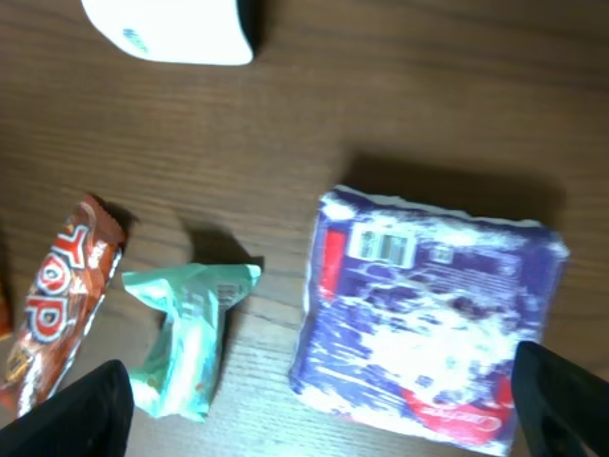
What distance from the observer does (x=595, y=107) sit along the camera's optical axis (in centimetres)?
25.2

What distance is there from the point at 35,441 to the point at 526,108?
0.282 metres

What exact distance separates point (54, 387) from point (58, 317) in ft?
0.197

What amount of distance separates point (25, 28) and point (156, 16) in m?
0.147

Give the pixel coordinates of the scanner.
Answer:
(167, 25)

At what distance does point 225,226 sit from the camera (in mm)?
296

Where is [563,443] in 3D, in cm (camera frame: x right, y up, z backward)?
(4.9, -4.1, -8.0)

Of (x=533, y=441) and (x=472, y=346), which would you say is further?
(x=472, y=346)

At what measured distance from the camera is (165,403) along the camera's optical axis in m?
0.264

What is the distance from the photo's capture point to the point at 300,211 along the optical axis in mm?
287

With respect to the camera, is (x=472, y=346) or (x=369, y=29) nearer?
(x=472, y=346)

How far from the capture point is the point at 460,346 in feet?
0.738

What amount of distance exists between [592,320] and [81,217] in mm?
346

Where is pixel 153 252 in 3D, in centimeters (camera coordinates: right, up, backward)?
(-10.7, -1.7, -30.7)

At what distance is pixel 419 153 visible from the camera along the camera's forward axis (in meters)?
0.271

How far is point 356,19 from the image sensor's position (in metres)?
0.268

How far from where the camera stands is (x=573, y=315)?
0.267 m
